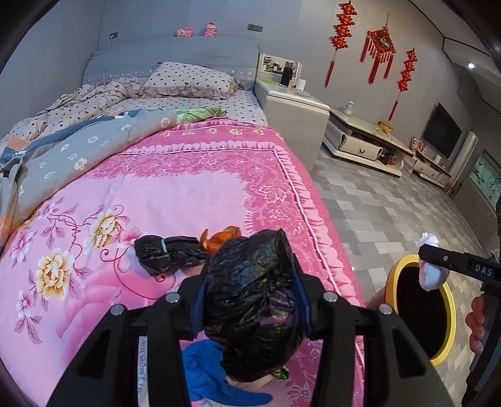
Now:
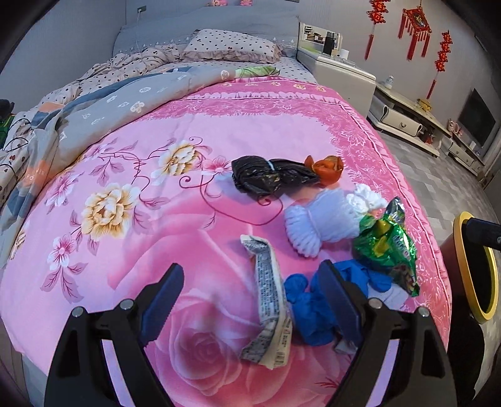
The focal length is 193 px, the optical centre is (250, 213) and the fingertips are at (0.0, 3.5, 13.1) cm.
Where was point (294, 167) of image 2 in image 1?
[183, 248]
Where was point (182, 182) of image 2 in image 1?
[102, 255]
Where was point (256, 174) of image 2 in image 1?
[149, 256]
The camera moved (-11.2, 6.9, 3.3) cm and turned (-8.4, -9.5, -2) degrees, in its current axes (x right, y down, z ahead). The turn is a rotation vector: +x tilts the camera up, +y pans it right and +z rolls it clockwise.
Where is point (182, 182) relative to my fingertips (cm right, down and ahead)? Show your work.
Match in image 1: (102, 255)
Lens distortion: too large to triangulate
Estimated depth ≈ 27.1 cm
Right of the camera ≈ -10.1 cm
Down from the camera ≈ -4.6 cm
Offset = (right, down, depth) - fingertips = (-10.1, -4.6, 27.1) - (0.0, 3.5, 13.1) = (-10.1, -8.1, 14.0) cm
If I closed now, would that point be between the fingertips? no
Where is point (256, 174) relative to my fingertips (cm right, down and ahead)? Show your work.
Match in image 1: (149, 256)
Lens distortion: too large to triangulate
Estimated depth ≈ 24.3 cm
Right of the camera = (x - centre x) × depth / focal length = (256 - 250) × 24.3 / 193 = 0.8 cm
Down from the camera = (y - centre y) × depth / focal length = (174 - 213) × 24.3 / 193 = -4.9 cm
Offset = (right, down, depth) - fingertips = (0.8, -4.9, 24.3) - (0.0, 3.5, 13.1) = (0.8, -8.4, 11.2) cm
If I closed now, would that point be between the fingertips? no
